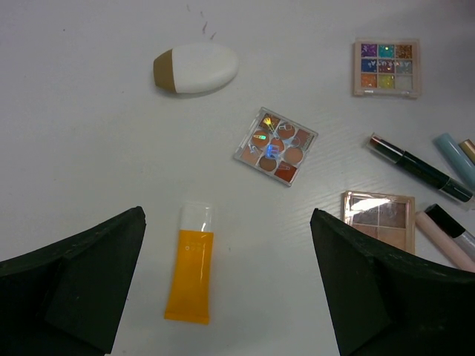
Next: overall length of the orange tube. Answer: 11.9 centimetres
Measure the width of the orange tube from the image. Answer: 3.6 centimetres
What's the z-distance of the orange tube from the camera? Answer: 28.9 centimetres
